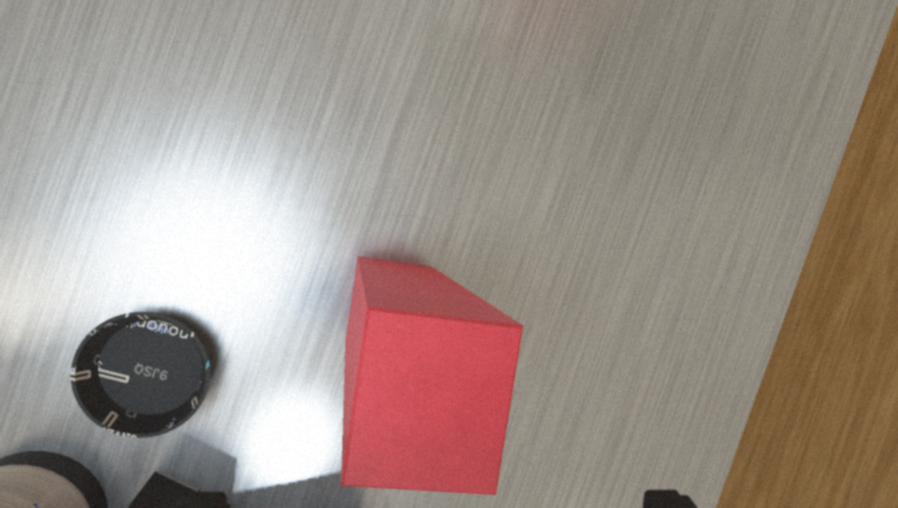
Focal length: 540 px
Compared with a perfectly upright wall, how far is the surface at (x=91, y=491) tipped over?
Approximately 0 deg
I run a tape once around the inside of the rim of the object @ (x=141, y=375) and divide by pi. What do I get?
Approximately 0.06 metres
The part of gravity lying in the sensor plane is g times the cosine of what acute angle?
Approximately 79 deg
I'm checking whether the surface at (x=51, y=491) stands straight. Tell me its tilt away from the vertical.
Approximately 0 deg
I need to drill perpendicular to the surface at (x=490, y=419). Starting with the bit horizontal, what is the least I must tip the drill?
Approximately 90 deg
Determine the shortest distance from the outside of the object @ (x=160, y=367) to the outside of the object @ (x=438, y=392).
Approximately 0.06 metres
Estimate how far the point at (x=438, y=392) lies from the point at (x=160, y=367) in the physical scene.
Approximately 0.19 metres
